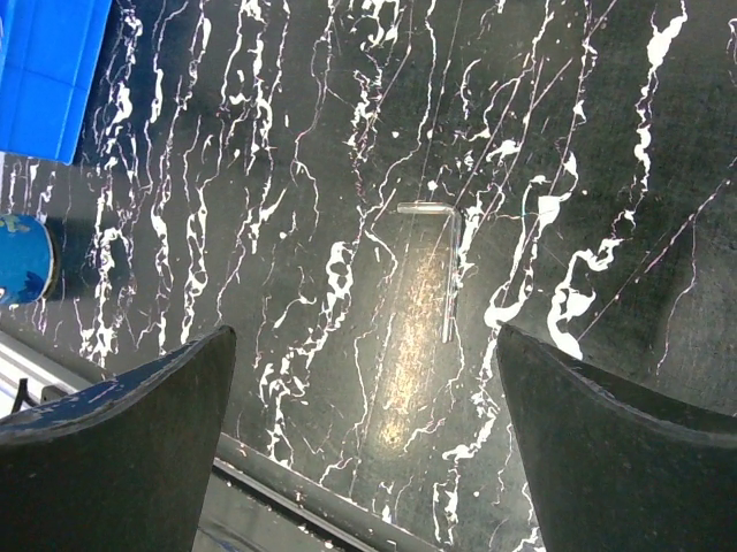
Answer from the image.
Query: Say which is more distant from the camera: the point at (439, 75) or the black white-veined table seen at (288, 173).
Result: I think the black white-veined table seen at (288, 173).
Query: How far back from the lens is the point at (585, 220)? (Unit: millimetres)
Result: That's 274 millimetres.
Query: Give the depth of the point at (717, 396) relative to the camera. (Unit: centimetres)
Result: Roughly 24.7 centimetres from the viewpoint.
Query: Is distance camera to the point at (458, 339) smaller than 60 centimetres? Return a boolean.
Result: True
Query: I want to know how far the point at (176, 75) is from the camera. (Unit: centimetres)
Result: 43.3 centimetres, roughly.
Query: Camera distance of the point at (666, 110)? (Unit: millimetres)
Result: Estimated at 253 millimetres.
